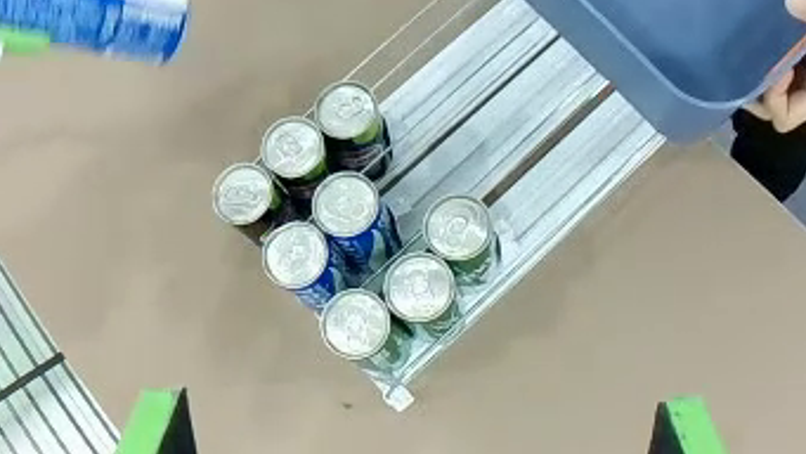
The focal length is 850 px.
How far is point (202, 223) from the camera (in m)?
0.808
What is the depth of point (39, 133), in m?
0.866
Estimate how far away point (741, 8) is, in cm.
58.1
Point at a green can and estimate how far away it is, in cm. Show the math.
Location: (459, 225)
Endpoints: (443, 258), (491, 213)
Apparent span = sqrt((491 - 443)^2 + (258 - 213)^2) = 66 px
True span: about 4.9 cm
Distance from the camera = focal length * true span / apparent span = 850 * 4.9 / 66 = 63.1 cm
